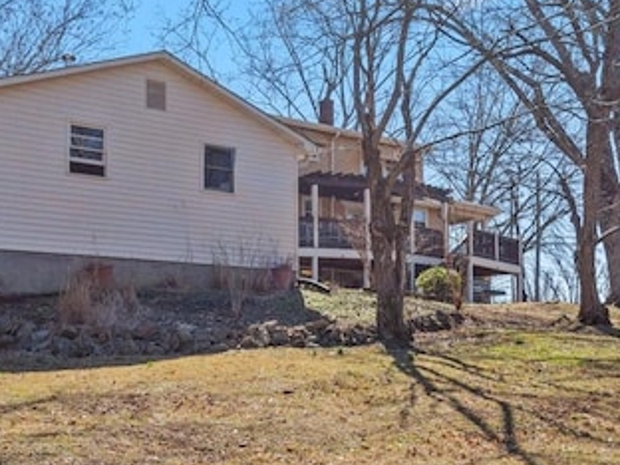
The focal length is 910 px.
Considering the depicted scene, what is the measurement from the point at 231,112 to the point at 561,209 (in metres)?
19.4

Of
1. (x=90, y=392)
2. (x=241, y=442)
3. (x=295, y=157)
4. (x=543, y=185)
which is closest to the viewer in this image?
(x=241, y=442)

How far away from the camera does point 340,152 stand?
27.1m

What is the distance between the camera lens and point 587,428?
7490 millimetres

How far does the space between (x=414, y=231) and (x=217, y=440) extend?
1872 cm

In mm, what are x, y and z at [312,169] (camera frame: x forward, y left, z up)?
(26018, -75, 1753)

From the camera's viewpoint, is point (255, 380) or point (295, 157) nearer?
point (255, 380)

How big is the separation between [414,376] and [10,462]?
4698 mm

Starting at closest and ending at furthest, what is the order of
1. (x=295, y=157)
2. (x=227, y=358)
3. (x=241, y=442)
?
1. (x=241, y=442)
2. (x=227, y=358)
3. (x=295, y=157)

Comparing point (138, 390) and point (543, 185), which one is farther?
point (543, 185)

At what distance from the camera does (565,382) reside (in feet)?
30.5

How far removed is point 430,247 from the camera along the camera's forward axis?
82.3 ft

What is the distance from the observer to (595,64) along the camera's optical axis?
15.8 metres

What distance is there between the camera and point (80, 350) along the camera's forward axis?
35.2 ft

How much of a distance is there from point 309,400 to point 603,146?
8.77m

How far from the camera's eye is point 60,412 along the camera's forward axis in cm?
730

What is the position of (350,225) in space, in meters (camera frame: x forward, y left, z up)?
(22.58, -1.00, 0.16)

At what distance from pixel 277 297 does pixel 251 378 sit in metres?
6.07

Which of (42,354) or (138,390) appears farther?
(42,354)

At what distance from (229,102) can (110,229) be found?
3.46 metres

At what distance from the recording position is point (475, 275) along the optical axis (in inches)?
1142

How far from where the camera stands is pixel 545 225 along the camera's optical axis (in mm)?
36572

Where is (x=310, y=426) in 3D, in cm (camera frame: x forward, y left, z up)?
(724, -1, -156)
